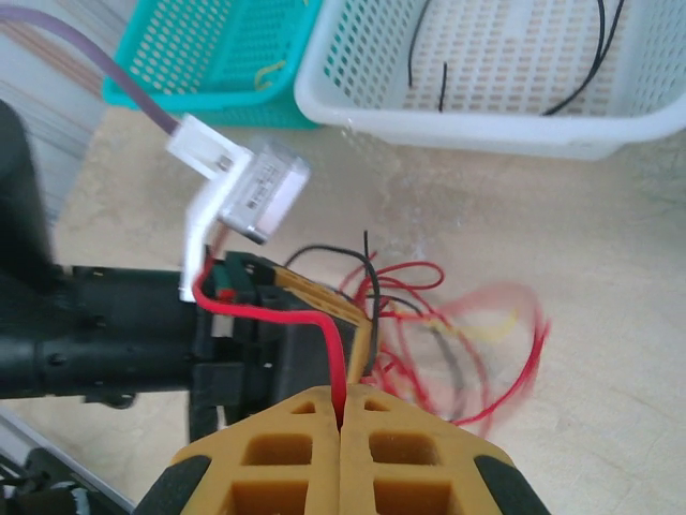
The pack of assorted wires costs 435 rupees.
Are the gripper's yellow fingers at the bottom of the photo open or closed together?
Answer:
They are closed together.
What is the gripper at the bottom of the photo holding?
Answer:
It is holding a red wire.
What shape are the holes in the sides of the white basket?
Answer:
Small and rounded
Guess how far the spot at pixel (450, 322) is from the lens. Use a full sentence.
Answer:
The spot at pixel (450, 322) is at a depth of 33.5 cm.
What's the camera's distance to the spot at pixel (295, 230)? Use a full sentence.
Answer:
From the lens, the spot at pixel (295, 230) is about 42.4 cm away.
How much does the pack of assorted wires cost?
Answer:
435 rupees
